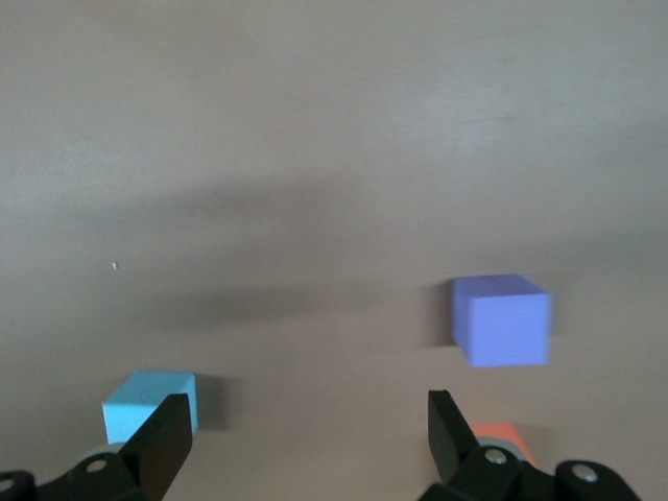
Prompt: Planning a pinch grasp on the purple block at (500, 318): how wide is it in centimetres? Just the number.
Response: 8

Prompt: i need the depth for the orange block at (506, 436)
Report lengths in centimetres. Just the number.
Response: 39

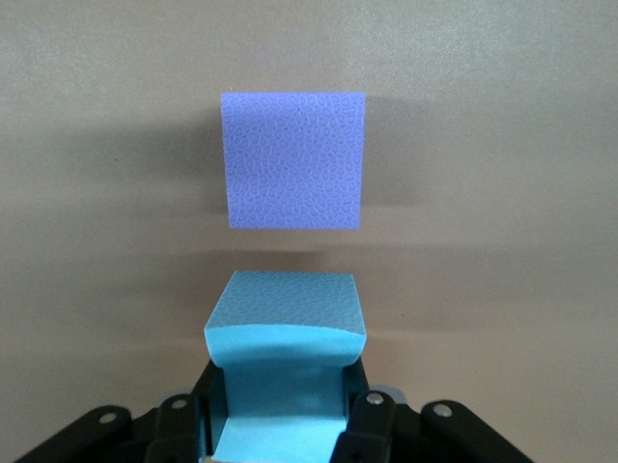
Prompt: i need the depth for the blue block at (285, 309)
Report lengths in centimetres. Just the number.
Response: 15

